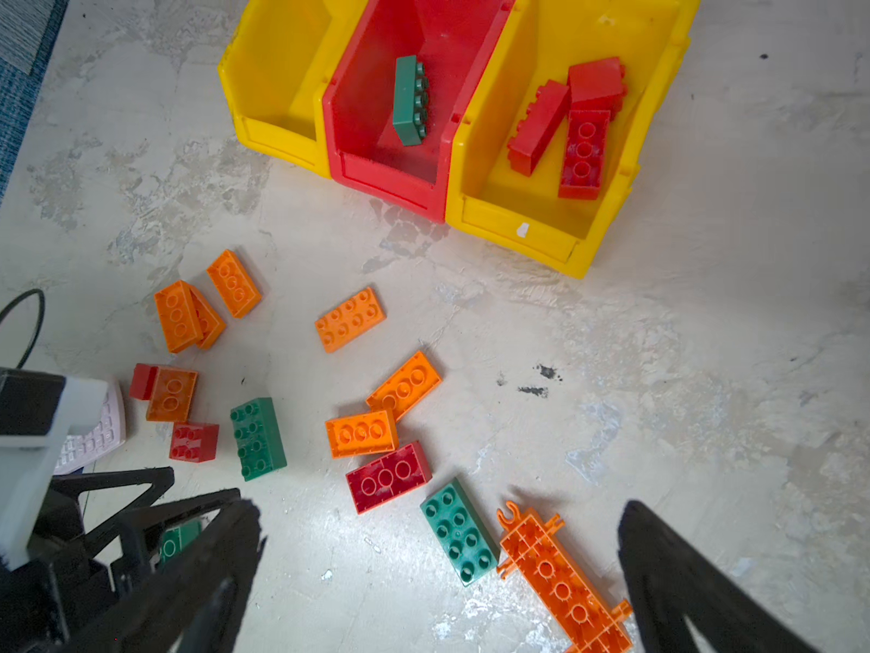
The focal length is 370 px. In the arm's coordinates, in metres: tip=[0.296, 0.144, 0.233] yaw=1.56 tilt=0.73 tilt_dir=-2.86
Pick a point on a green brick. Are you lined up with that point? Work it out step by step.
Green brick: at (471, 549)
Going straight down, the gripper lands at: (501, 449)
Gap right in the image ≈ -0.023 m
Gap up in the image ≈ -0.066 m
Image right, in the arm's axes = (cos(yaw), sin(yaw)) = (cos(1.56), sin(1.56)) = (0.011, 1.000)
Image up, in the arm's axes = (-sin(yaw), cos(yaw)) = (-1.000, 0.011)
Move = gap right × image right + gap up × image up = -0.023 × (0.011, 1.000) + (-0.066) × (-1.000, 0.011) = (0.066, -0.024) m
Goal = tip + move = (0.296, 0.144) + (0.066, -0.024) = (0.362, 0.120) m
Distance to move = √(0.066² + (-0.024)²) = 0.070 m
Lined up (within 0.02 m)? 0.070 ≥ 0.02, so no
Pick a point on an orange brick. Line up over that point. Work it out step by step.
Orange brick: at (359, 433)
Going straight down, the gripper lands at: (501, 449)
Gap right in the image ≈ -0.120 m
Gap up in the image ≈ 0.012 m
Image right, in the arm's axes = (cos(yaw), sin(yaw)) = (cos(1.56), sin(1.56)) = (0.011, 1.000)
Image up, in the arm's axes = (-sin(yaw), cos(yaw)) = (-1.000, 0.011)
Move = gap right × image right + gap up × image up = -0.120 × (0.011, 1.000) + 0.012 × (-1.000, 0.011) = (-0.013, -0.120) m
Goal = tip + move = (0.296, 0.144) + (-0.013, -0.120) = (0.283, 0.024) m
Distance to move = √((-0.013)² + (-0.120)²) = 0.121 m
Already lined up (within 0.02 m)? 0.121 ≥ 0.02, so no
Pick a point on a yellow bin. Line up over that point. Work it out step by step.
Yellow bin: at (486, 207)
Going straight down, the gripper lands at: (501, 449)
Gap right in the image ≈ 0.000 m
Gap up in the image ≈ 0.174 m
Image right, in the arm's axes = (cos(yaw), sin(yaw)) = (cos(1.56), sin(1.56)) = (0.011, 1.000)
Image up, in the arm's axes = (-sin(yaw), cos(yaw)) = (-1.000, 0.011)
Move = gap right × image right + gap up × image up = 0.000 × (0.011, 1.000) + 0.174 × (-1.000, 0.011) = (-0.174, 0.002) m
Goal = tip + move = (0.296, 0.144) + (-0.174, 0.002) = (0.122, 0.146) m
Distance to move = √((-0.174)² + 0.002²) = 0.174 m
Already lined up (within 0.02 m)? 0.174 ≥ 0.02, so no
